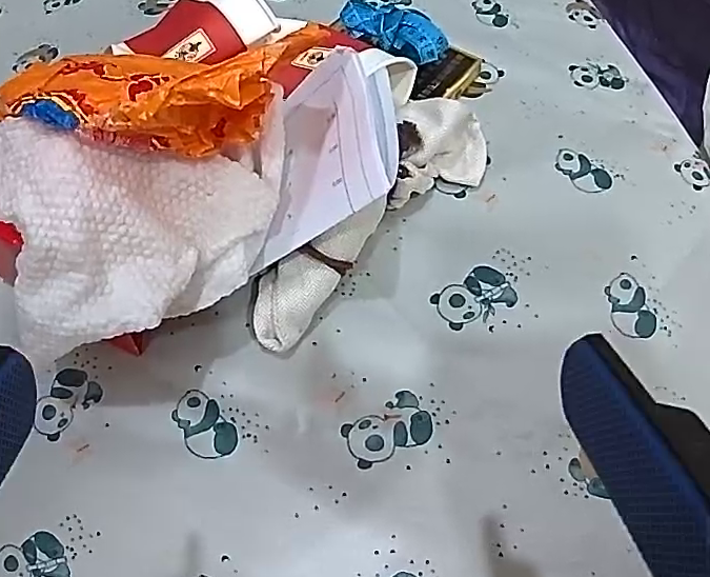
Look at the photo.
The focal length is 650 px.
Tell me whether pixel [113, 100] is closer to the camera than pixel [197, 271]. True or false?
true
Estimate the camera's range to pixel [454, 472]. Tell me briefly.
Looks like 9.4 inches.
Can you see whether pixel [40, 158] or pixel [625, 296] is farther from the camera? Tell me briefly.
Pixel [625, 296] sits farther back.
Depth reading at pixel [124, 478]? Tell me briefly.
Approximately 9.4 inches.
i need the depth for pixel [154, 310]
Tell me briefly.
Estimated at 8.3 inches.
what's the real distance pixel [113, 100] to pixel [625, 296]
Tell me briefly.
I get 8.9 inches.
